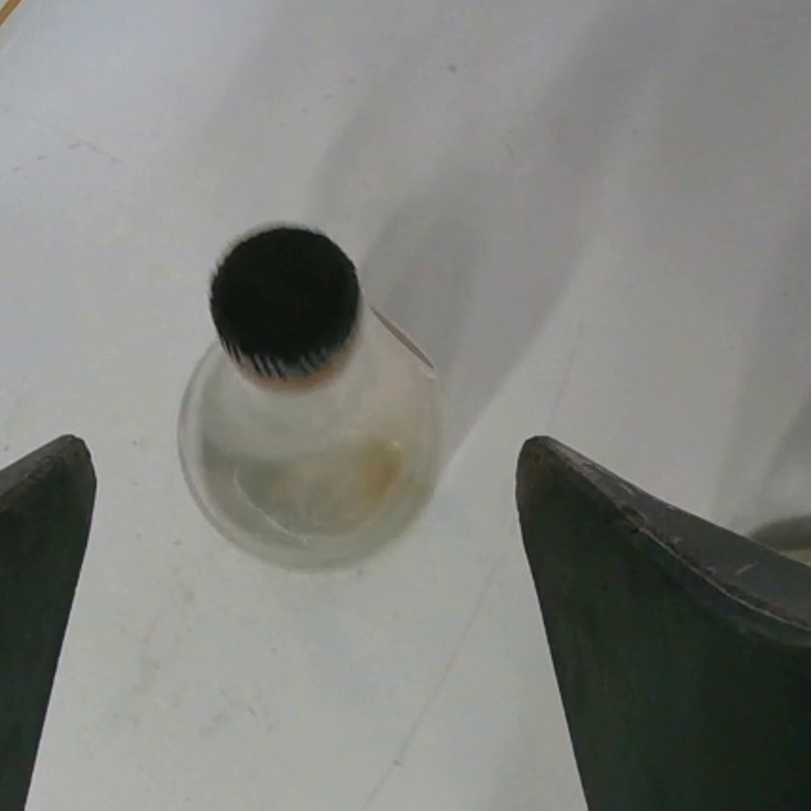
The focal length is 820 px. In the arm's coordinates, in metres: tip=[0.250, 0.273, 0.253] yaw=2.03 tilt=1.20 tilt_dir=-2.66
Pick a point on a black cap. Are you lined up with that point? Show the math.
Black cap: pixel (283, 294)
Where the gripper would land if it went straight down: (342, 559)
Gap right in the image: about -0.002 m
Gap up in the image: about 0.029 m
Image right, in the arm's axes = (cos(yaw), sin(yaw)) = (cos(2.03), sin(2.03)) = (-0.443, 0.896)
Image up, in the arm's axes = (-sin(yaw), cos(yaw)) = (-0.896, -0.443)
Move = gap right * image right + gap up * image up = -0.002 * (-0.443, 0.896) + 0.029 * (-0.896, -0.443) = (-0.025, -0.015) m
New position = tip + move = (0.250, 0.273) + (-0.025, -0.015) = (0.225, 0.258) m
Length of the move = sqrt((-0.025)^2 + (-0.015)^2) = 0.029 m
Lined up (within 0.02 m)? 0.029 >= 0.02, so no
